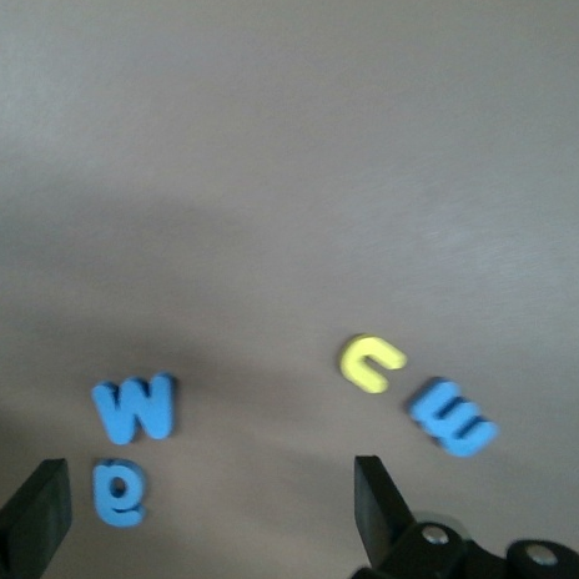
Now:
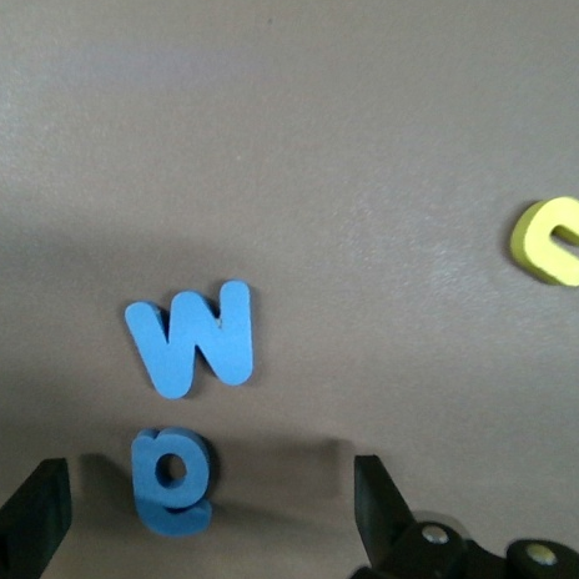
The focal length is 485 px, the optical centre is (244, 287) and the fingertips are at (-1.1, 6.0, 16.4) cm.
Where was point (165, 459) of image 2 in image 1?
[114, 480]
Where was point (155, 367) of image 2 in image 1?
[109, 425]
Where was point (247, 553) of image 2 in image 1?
[166, 539]
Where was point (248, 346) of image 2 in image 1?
[168, 416]
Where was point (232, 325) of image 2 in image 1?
[157, 402]
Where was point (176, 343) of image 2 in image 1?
[122, 412]
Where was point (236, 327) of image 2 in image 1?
[160, 404]
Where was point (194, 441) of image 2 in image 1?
[133, 470]
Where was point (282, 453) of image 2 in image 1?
[190, 480]
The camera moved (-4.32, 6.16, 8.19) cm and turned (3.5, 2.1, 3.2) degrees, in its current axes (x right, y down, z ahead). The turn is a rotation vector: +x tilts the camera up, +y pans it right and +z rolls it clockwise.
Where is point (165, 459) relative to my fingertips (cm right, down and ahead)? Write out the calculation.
Same point in image 1: (114, 480)
Lens distortion: small
Corrected for the turn = (114, 480) rotated by (-3.5, -2.1, -3.2) degrees = (103, 525)
Parallax in y = 525 - 459 = 66 px
Pixels from centre = 525 - 287 = 238 px
Depth = (focal length * move down - pixels from centre * move ahead) / parallax = (485 * 6.16 - 238 * 8.19) / 66 = (2987.6 - 1949.22) / 66 = 1038.38 / 66 = 15.7 cm
Right of the camera = (x - centre x) * depth / focal length = (165 - 244) * 15.7 / 485 = -2.6 cm
Down from the camera = (y - centre y) * depth / focal length = (459 - 287) * 15.7 / 485 = 5.6 cm
From the fingertips = (right, down, depth) - fingertips = (-2.6, 5.6, 15.7) - (-1.1, 6.0, 16.4) = (-1.5, -0.4, -0.7) cm
Between the fingers? yes
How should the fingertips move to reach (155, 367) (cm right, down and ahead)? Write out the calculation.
Same point in image 1: (109, 425)
Lens distortion: small
Corrected for the turn = (109, 425) rotated by (-3.5, -2.1, -3.2) degrees = (96, 467)
Parallax in y = 467 - 367 = 100 px
Pixels from centre = 467 - 287 = 180 px
Depth = (focal length * move down - pixels from centre * move ahead) / parallax = (485 * 6.16 - 180 * 8.19) / 100 = (2987.6 - 1474.2) / 100 = 1513.4 / 100 = 15.1 cm
Right of the camera = (x - centre x) * depth / focal length = (155 - 244) * 15.1 / 485 = -2.8 cm
Down from the camera = (y - centre y) * depth / focal length = (367 - 287) * 15.1 / 485 = 2.5 cm
From the fingertips = (right, down, depth) - fingertips = (-2.8, 2.5, 15.1) - (-1.1, 6.0, 16.4) = (-1.7, -3.5, -1.3) cm
Between the fingers? no
